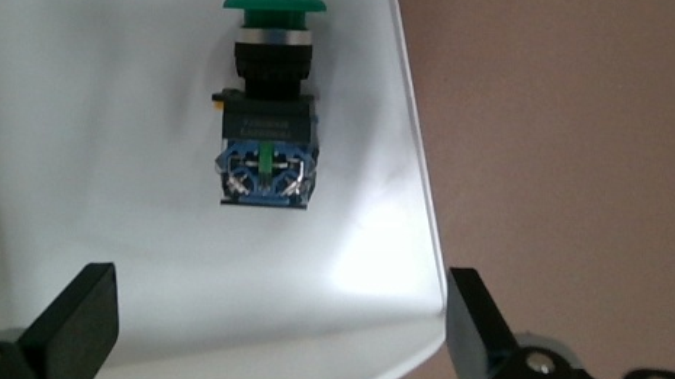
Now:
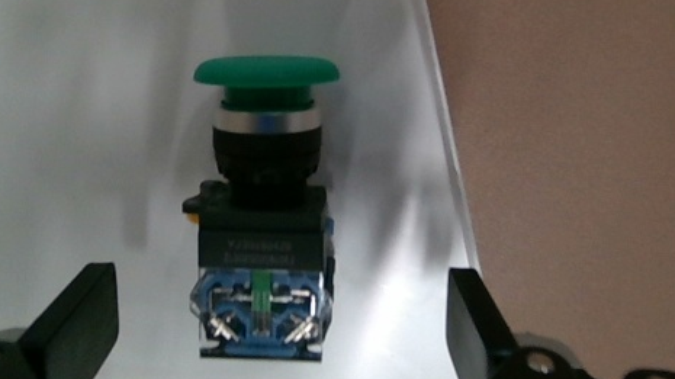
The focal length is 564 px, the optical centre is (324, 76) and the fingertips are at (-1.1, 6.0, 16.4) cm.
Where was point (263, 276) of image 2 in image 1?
[267, 146]
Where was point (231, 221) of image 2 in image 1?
[246, 107]
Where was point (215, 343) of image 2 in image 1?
[231, 195]
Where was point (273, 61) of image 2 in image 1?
out of view
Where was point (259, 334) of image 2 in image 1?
[263, 189]
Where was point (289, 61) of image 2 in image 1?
out of view
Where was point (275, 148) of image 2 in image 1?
[279, 55]
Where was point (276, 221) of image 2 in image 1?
[278, 108]
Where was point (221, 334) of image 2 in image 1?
[236, 189]
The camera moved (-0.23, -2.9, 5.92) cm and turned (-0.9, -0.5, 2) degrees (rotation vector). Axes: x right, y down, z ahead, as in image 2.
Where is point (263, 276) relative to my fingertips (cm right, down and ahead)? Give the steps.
In image 1: (267, 146)
Lens distortion: small
With the camera's turn undone = (267, 146) rotated by (0.9, 0.5, -2) degrees = (274, 139)
Disparity in y = 139 - 276 = -137 px
Pixels from centre = 139 - 76 = 63 px
Depth = (focal length * move down - pixels from centre * move ahead) / disparity = (564 * (-2.9) - 63 * 5.92) / (-137) = (-1635.6 - 372.96) / (-137) = -2008.56 / (-137) = 14.7 cm
Right of the camera = (x - centre x) * depth / focal length = (263 - 324) * 14.7 / 564 = -1.6 cm
Down from the camera = (y - centre y) * depth / focal length = (276 - 76) * 14.7 / 564 = 5.2 cm
From the fingertips = (right, down, depth) - fingertips = (-1.6, 5.2, 14.7) - (-1.1, 6.0, 16.4) = (-0.5, -0.8, -1.7) cm
Would the fingertips close on that exact spot? yes
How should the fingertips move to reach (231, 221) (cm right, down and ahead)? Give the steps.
In image 1: (246, 107)
Lens distortion: small
With the camera's turn undone = (246, 107) rotated by (0.9, 0.5, -2) degrees = (252, 101)
Disparity in y = 101 - 221 = -120 px
Pixels from centre = 101 - 76 = 25 px
Depth = (focal length * move down - pixels from centre * move ahead) / disparity = (564 * (-2.9) - 25 * 5.92) / (-120) = (-1635.6 - 148) / (-120) = -1783.6 / (-120) = 14.9 cm
Right of the camera = (x - centre x) * depth / focal length = (231 - 324) * 14.9 / 564 = -2.5 cm
Down from the camera = (y - centre y) * depth / focal length = (221 - 76) * 14.9 / 564 = 3.8 cm
From the fingertips = (right, down, depth) - fingertips = (-2.5, 3.8, 14.9) - (-1.1, 6.0, 16.4) = (-1.4, -2.2, -1.5) cm
Would the fingertips close on that exact spot? no
